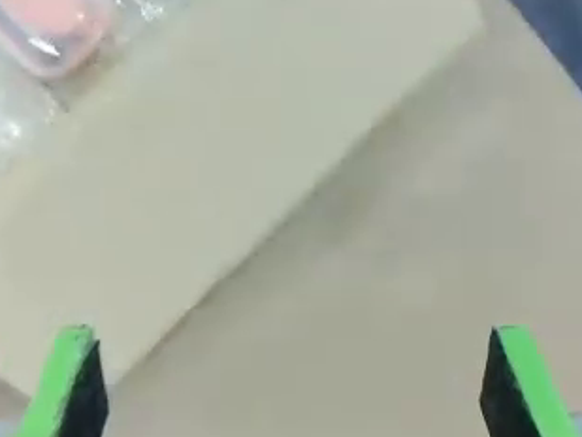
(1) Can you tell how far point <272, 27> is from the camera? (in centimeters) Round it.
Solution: 32cm
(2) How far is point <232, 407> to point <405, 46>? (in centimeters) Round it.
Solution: 24cm
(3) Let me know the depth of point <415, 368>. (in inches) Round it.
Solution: 17in
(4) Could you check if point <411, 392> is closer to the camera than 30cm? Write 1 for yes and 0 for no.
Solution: 0
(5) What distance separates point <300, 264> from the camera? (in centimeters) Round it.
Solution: 41cm
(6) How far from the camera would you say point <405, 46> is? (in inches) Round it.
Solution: 15in
